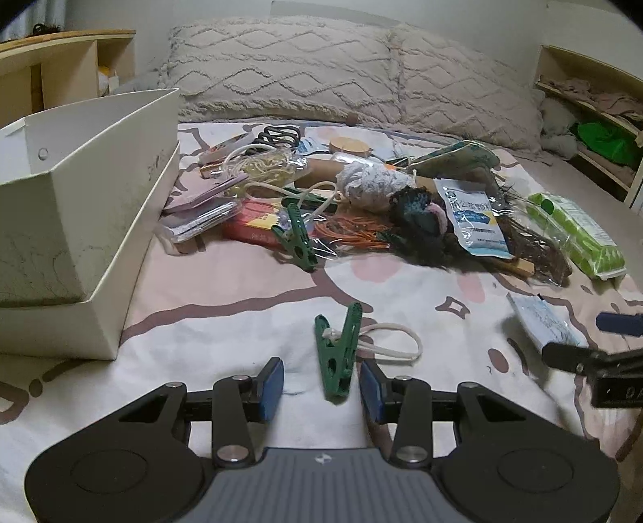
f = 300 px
Need to know the nearer one: the spot at pixel (505, 155) or the white box located at (79, 193). Answer in JSON.
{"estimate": "white box located at (79, 193)"}
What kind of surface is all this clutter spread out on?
A bed with a patterned sheet.
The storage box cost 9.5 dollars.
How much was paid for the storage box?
9.5 dollars
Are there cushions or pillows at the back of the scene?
Yes, there are.
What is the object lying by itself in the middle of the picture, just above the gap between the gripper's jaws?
It is a green clothespin with a white cord loop attached.
